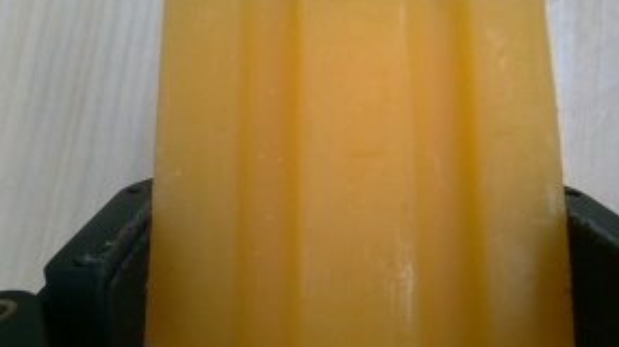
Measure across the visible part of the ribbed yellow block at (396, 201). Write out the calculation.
True size ≈ 6.6 cm
Edge pixels: (153, 201), (563, 201)
Size in the image = 563 − 153 = 410 px
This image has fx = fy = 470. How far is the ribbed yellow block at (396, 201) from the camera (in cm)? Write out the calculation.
Depth = focal length × true size / size in the image = 470 × 6.6 / 410 = 7.6 cm
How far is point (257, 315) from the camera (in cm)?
7.3
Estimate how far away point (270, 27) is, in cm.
8.0
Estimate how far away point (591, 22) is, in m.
0.174
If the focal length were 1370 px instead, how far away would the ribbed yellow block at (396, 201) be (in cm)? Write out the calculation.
Depth = focal length × true size / size in the image = 1370 × 6.6 / 410 = 22.1 cm
